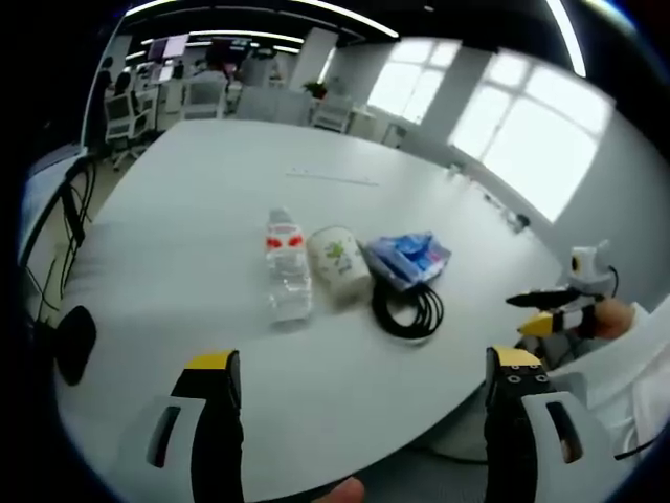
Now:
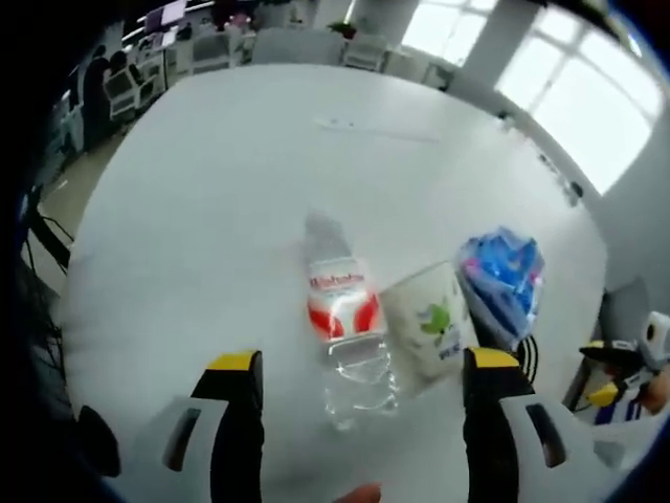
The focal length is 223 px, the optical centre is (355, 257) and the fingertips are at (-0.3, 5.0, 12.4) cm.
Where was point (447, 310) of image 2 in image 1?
[342, 246]
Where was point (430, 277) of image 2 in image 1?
[333, 231]
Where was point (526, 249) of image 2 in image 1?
[425, 239]
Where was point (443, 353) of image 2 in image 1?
[341, 269]
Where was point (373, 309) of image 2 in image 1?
[298, 240]
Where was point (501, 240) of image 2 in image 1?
[408, 237]
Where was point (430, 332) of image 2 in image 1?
[332, 257]
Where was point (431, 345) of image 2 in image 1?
[333, 266]
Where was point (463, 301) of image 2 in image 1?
[357, 248]
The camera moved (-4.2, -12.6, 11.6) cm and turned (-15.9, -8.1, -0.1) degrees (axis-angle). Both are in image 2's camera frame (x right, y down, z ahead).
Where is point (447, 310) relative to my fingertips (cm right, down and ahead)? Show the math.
Same point in image 1: (342, 246)
Lens distortion: small
Corrected for the turn = (342, 246) rotated by (15.9, 8.1, 0.1) degrees = (374, 181)
Disparity in y = 181 - 310 = -129 px
Pixels from centre = 181 - 257 = -76 px
Depth = (focal length * move down - pixels from centre * move ahead) / disparity = (223 * (-12.6) - (-76) * 11.6) / (-129) = (-2809.8 - (-881.6)) / (-129) = -1928.2 / (-129) = 14.9 cm
Right of the camera: about 6.7 cm
Down from the camera: about 3.9 cm
Offset = (right, down, depth) - fingertips = (6.7, 3.9, 14.9) - (-0.3, 5.0, 12.4) = (7.0, -1.1, 2.5) cm
Would the fingertips close on that exact spot? no
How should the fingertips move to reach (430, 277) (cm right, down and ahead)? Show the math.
Same point in image 1: (333, 231)
Lens distortion: small
Corrected for the turn = (333, 231) rotated by (15.9, 8.1, 0.1) degrees = (364, 165)
Disparity in y = 165 - 277 = -112 px
Pixels from centre = 165 - 257 = -92 px
Depth = (focal length * move down - pixels from centre * move ahead) / disparity = (223 * (-12.6) - (-92) * 11.6) / (-112) = (-2809.8 - (-1067.2)) / (-112) = -1742.6 / (-112) = 15.6 cm
Right of the camera: about 5.4 cm
Down from the camera: about 1.4 cm
Offset = (right, down, depth) - fingertips = (5.4, 1.4, 15.6) - (-0.3, 5.0, 12.4) = (5.7, -3.6, 3.2) cm
Would the fingertips close on that exact spot? no
